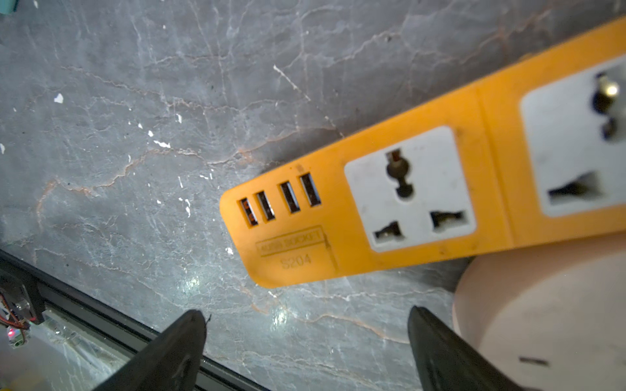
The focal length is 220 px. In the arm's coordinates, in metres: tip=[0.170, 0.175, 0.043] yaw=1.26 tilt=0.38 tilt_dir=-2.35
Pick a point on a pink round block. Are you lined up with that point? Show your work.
Pink round block: at (542, 322)
Where the gripper would land: (324, 267)
Gap right in the picture ≈ 0.079 m
Gap up in the picture ≈ 0.018 m, ignoring height (the point only appears below the landing spot because of the viewpoint)
Picture right, in the arm's axes = (cos(yaw), sin(yaw)) = (cos(1.26), sin(1.26)) = (0.306, 0.952)
Picture up, in the arm's axes = (-sin(yaw), cos(yaw)) = (-0.952, 0.306)
Move = gap right * picture right + gap up * picture up = 0.079 * (0.306, 0.952) + 0.018 * (-0.952, 0.306) = (0.007, 0.081) m
New position = tip + move = (0.170, 0.175) + (0.007, 0.081) = (0.177, 0.256) m
Distance to move = sqrt(0.007^2 + 0.081^2) = 0.081 m
Lined up (within 0.02 m)? 0.081 >= 0.02, so no
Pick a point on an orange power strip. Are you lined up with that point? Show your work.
Orange power strip: at (423, 189)
Where the gripper would land: (324, 267)
Gap right in the picture ≈ 0.039 m
Gap up in the picture ≈ 0.057 m
Picture right, in the arm's axes = (cos(yaw), sin(yaw)) = (cos(1.26), sin(1.26)) = (0.306, 0.952)
Picture up, in the arm's axes = (-sin(yaw), cos(yaw)) = (-0.952, 0.306)
Move = gap right * picture right + gap up * picture up = 0.039 * (0.306, 0.952) + 0.057 * (-0.952, 0.306) = (-0.042, 0.055) m
New position = tip + move = (0.170, 0.175) + (-0.042, 0.055) = (0.128, 0.230) m
Distance to move = sqrt((-0.042)^2 + 0.055^2) = 0.069 m
Lined up (within 0.02 m)? 0.069 >= 0.02, so no
